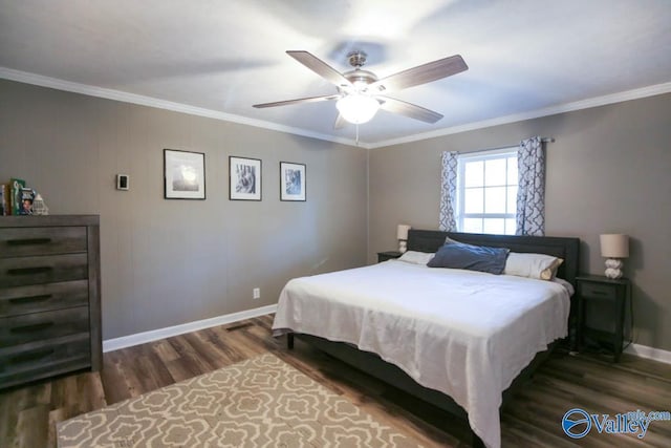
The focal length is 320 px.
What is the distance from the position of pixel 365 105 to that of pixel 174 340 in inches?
117

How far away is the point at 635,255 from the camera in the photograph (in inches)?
119

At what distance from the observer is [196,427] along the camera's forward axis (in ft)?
6.44

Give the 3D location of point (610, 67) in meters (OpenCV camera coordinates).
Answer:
(2.15, -1.22, 2.50)

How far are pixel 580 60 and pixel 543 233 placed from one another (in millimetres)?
1846

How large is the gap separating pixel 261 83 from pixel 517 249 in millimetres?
3218

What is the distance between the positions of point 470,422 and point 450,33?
7.50ft

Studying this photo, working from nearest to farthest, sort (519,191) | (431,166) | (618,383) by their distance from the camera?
1. (618,383)
2. (519,191)
3. (431,166)

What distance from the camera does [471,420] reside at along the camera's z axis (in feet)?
5.55

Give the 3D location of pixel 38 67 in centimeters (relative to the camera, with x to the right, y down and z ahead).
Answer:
(-233, -122, 250)

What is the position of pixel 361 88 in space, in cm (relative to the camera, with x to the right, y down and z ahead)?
(18, -94, 221)

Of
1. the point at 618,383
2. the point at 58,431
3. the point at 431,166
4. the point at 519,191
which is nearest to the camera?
the point at 58,431

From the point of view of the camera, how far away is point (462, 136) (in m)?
4.25

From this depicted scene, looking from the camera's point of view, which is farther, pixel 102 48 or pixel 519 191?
pixel 519 191

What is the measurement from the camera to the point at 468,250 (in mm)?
3633

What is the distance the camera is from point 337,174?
196 inches

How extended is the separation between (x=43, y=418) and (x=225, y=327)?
174cm

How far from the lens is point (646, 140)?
2.96 metres

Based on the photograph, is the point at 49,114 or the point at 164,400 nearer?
the point at 164,400

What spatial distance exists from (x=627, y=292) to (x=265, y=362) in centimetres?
336

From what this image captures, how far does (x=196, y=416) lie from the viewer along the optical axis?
2076 millimetres

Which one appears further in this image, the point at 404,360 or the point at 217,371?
the point at 217,371

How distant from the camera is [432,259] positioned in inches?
151
